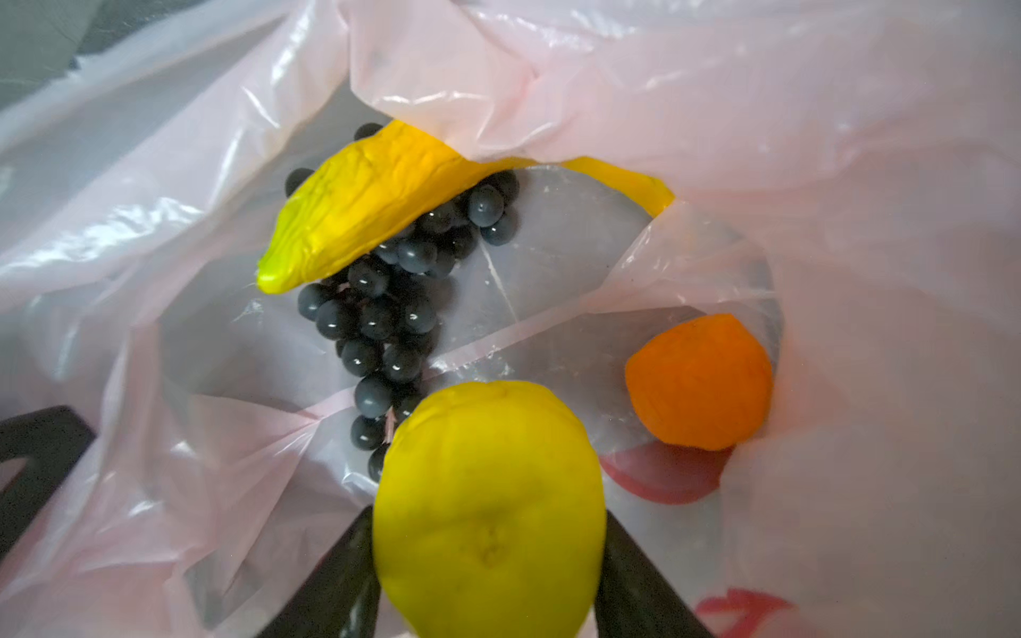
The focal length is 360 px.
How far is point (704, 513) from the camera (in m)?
0.171
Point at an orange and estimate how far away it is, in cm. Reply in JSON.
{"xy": [700, 373], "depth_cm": 14.1}
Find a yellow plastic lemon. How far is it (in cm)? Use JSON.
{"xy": [491, 508], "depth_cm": 7.7}
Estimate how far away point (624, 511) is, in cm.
17.6
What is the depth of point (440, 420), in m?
0.086
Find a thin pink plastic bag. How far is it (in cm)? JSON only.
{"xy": [824, 123], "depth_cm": 6.5}
